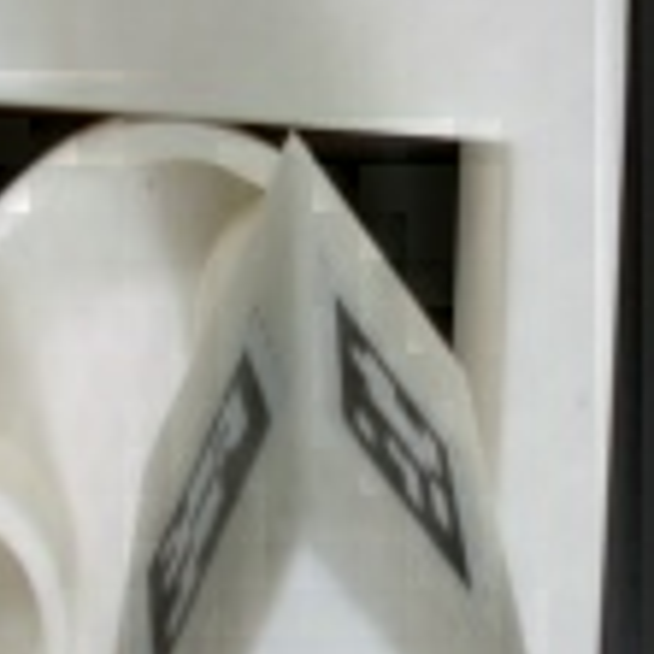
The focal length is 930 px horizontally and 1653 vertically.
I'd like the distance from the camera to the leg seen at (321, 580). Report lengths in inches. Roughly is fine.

3

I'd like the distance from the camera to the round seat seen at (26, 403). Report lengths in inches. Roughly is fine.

6

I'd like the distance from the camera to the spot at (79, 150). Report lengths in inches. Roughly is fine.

6

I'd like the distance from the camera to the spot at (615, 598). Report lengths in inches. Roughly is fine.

7

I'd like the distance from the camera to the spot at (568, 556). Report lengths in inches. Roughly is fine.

6

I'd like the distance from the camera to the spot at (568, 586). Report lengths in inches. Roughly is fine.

6

